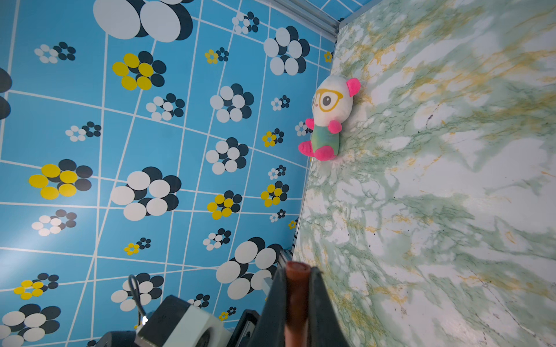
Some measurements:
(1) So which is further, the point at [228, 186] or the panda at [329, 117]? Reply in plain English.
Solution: The point at [228, 186] lies farther out.
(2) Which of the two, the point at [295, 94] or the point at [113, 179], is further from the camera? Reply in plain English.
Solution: The point at [295, 94], I'd say.
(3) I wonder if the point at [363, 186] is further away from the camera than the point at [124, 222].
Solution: no
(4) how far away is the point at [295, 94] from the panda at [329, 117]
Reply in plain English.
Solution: About 22.2 centimeters apart.
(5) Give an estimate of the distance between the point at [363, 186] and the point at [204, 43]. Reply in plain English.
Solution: The distance is about 50.7 centimeters.
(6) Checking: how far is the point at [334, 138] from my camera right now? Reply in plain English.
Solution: It's about 46.9 centimeters away.
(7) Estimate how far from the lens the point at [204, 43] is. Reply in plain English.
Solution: It's about 48.9 centimeters away.
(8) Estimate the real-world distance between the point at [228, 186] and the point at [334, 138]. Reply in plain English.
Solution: roughly 33.9 centimeters
